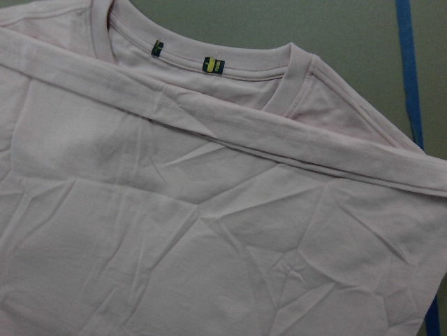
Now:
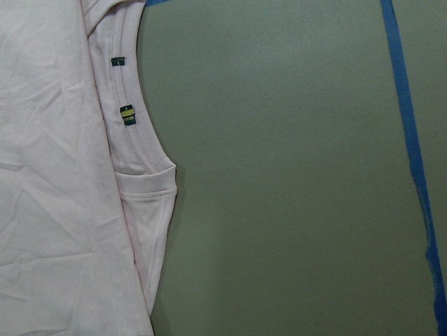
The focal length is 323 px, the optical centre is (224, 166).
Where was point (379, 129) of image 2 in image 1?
[376, 63]
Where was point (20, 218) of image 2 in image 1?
[3, 151]
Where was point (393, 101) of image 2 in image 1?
[393, 34]
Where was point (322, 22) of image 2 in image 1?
out of view
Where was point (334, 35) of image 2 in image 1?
out of view
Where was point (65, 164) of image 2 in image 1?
[48, 96]
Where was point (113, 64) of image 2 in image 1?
out of view
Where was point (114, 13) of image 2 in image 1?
out of view
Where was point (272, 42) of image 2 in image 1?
out of view
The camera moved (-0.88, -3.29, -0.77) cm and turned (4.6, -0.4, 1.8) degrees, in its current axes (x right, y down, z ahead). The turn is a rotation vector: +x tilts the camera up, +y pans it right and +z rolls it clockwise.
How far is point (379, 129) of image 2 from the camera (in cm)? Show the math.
Same point in image 1: (376, 63)
Lens distortion: small
Corrected for the turn = (376, 63) rotated by (-4.6, 0.4, -1.8) degrees = (372, 86)
Shift in y = 86 - 129 = -43 px
Pixels from centre = 86 - 166 = -80 px
Depth = (focal length * move down - pixels from centre * move ahead) / shift = (323 * (-3.29) - (-80) * (-0.77)) / (-43) = (-1062.67 - 61.6) / (-43) = -1124.27 / (-43) = 26.1 cm
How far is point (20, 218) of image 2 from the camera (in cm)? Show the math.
Same point in image 1: (3, 151)
Lens distortion: small
Corrected for the turn = (3, 151) rotated by (-4.6, 0.4, -1.8) degrees = (6, 184)
Shift in y = 184 - 218 = -34 px
Pixels from centre = 184 - 166 = 18 px
Depth = (focal length * move down - pixels from centre * move ahead) / shift = (323 * (-3.29) - 18 * (-0.77)) / (-34) = (-1062.67 - (-13.86)) / (-34) = -1048.81 / (-34) = 30.8 cm
